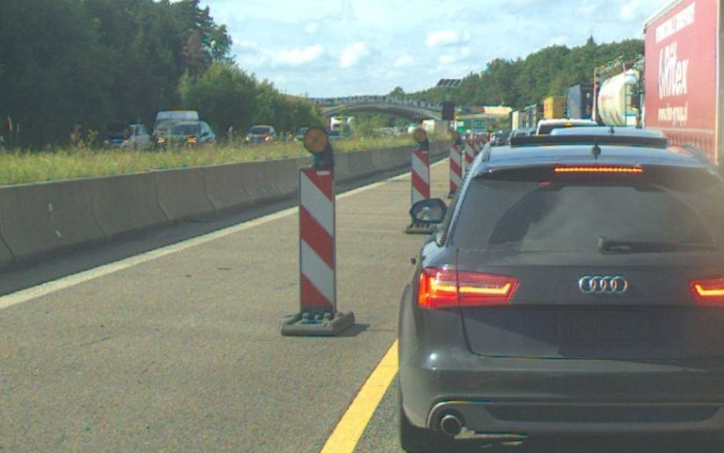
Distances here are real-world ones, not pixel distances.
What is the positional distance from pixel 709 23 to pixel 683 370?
17.9 m

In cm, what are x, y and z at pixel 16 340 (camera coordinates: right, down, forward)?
(-245, 77, 1144)

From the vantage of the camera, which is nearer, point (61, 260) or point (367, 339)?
point (367, 339)

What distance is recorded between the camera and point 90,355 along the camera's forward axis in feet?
34.7

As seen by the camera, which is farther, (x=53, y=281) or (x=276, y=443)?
(x=53, y=281)

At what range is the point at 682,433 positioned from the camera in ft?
21.6

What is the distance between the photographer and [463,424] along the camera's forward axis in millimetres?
6592

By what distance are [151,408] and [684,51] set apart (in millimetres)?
20472

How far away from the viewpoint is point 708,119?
2369 cm

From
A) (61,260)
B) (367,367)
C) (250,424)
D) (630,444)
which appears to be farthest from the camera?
(61,260)

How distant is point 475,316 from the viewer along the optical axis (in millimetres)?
6471

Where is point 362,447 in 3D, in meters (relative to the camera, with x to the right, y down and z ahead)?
(0.01, 1.03, 7.62)

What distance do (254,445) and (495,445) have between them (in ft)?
5.38

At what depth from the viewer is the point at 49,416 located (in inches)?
336

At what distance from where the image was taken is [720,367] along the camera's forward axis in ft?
20.6

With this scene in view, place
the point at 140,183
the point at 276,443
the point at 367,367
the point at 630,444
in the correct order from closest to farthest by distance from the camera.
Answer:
1. the point at 630,444
2. the point at 276,443
3. the point at 367,367
4. the point at 140,183

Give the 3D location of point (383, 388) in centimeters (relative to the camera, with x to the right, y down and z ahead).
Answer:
(14, 92, 914)

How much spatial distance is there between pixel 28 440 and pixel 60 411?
0.80m

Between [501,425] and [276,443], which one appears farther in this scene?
[276,443]

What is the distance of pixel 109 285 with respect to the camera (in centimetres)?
1541

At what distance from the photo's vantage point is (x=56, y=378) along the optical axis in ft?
31.8

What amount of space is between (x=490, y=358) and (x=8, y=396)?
12.3 feet

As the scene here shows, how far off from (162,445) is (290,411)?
3.61 feet
